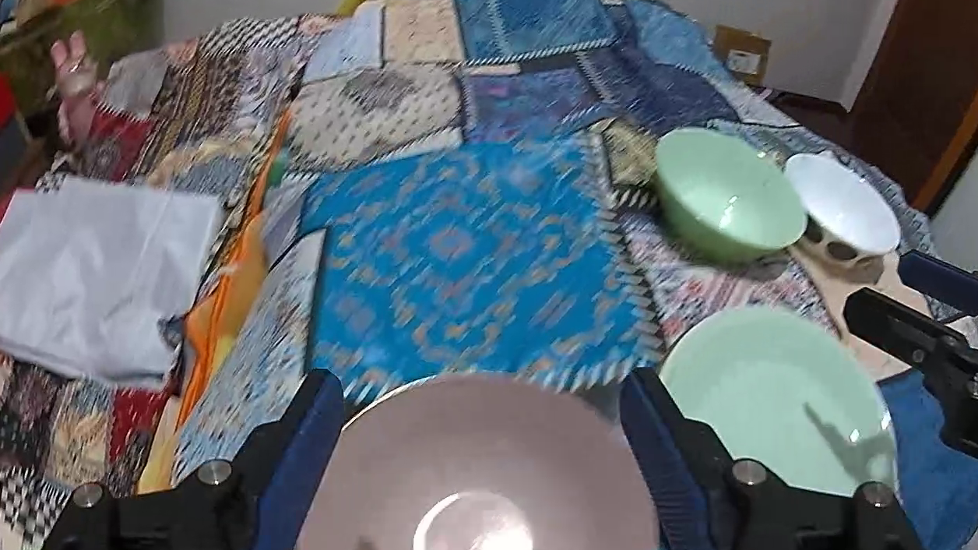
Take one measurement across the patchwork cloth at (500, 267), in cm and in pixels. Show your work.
True size ≈ 22.2 cm
Edges: (320, 285), (625, 256)
Size in the image = sqrt((625 - 320)^2 + (285 - 256)^2) = 306 px
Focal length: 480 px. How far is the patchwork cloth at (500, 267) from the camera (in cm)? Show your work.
Depth = focal length * true size / size in the image = 480 * 22.2 / 306 = 34.8 cm
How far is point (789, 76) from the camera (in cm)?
180.9
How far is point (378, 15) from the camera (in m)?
0.799
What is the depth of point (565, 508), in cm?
20.7
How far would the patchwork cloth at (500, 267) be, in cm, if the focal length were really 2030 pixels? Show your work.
Depth = focal length * true size / size in the image = 2030 * 22.2 / 306 = 147.3 cm
